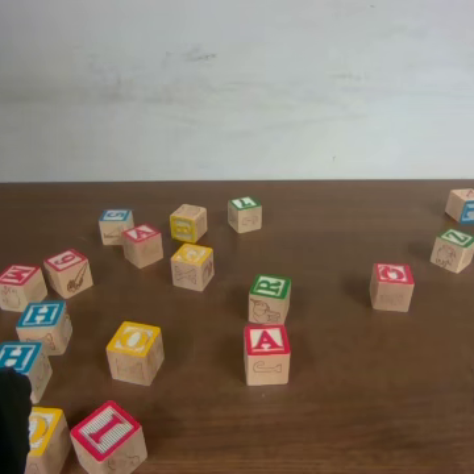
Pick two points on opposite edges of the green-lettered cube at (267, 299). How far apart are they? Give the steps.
Actual span ≈ 3.2 cm
Edges: (249, 299), (289, 299)
Span in the image = 289 − 249 = 40 px
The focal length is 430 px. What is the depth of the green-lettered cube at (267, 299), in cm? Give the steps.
Depth = focal length × actual span / span in the image = 430 × 3.2 / 40 = 34.4 cm
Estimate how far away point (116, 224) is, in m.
0.463
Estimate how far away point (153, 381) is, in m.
0.307
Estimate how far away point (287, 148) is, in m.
0.602
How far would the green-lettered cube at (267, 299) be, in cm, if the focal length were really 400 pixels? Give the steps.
Depth = focal length × actual span / span in the image = 400 × 3.2 / 40 = 32.0 cm
